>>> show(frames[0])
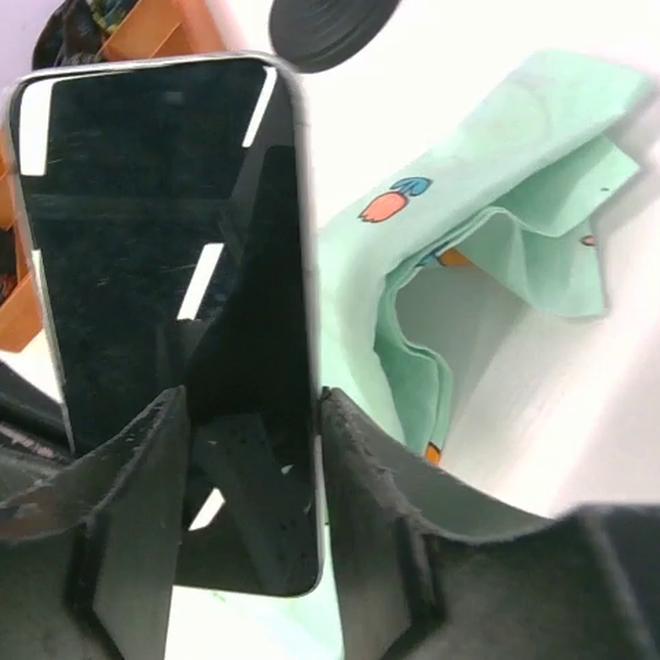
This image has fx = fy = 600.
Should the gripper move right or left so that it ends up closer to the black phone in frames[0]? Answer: left
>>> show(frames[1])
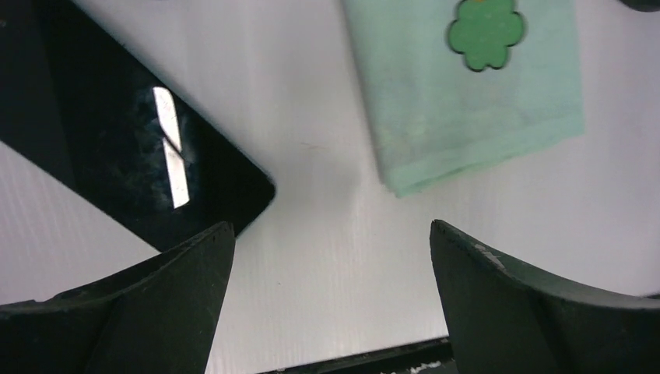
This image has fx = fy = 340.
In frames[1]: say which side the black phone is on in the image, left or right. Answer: left
